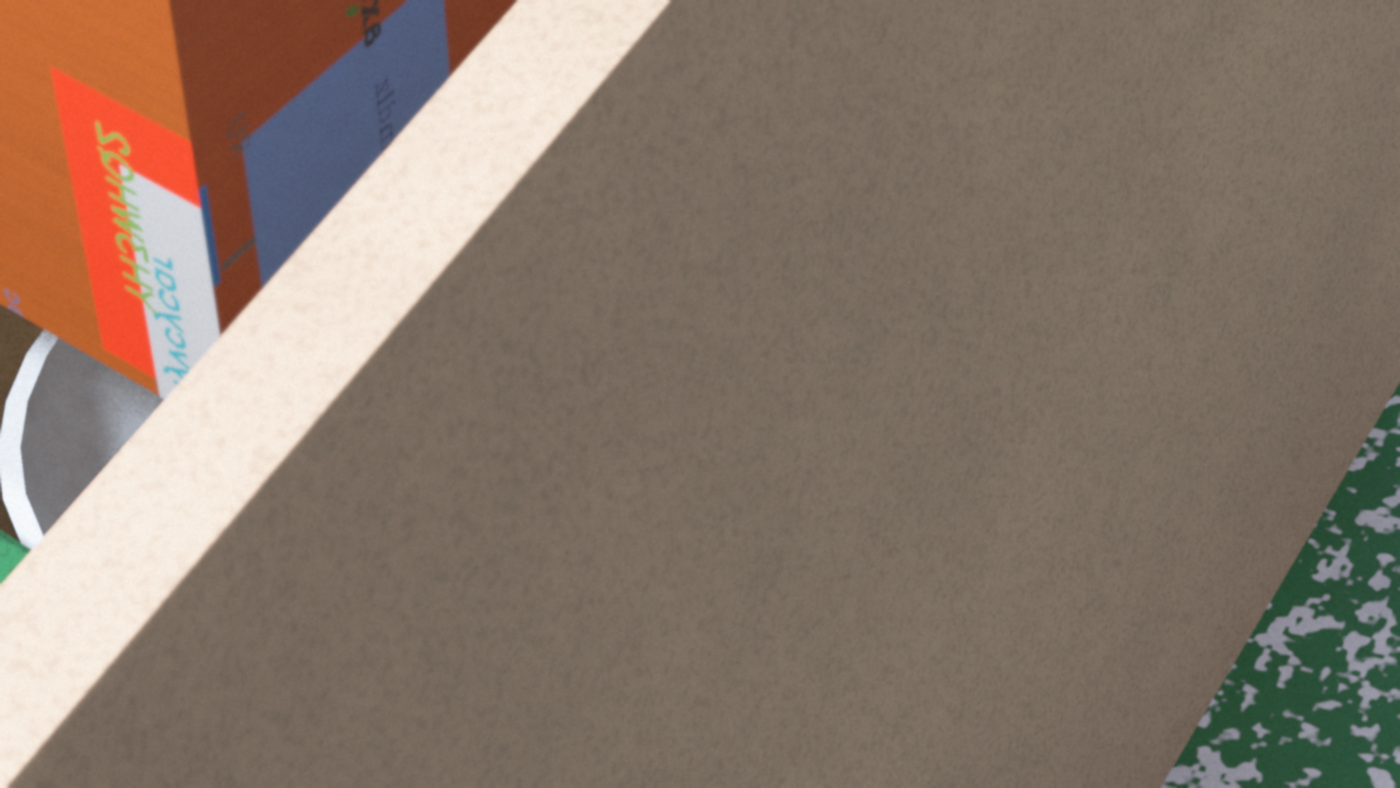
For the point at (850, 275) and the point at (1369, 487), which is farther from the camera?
the point at (1369, 487)

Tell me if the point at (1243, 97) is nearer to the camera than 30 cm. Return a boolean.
false

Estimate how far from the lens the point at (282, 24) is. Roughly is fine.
37 cm

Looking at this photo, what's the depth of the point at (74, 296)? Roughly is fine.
40 cm

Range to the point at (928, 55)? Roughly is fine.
40 cm

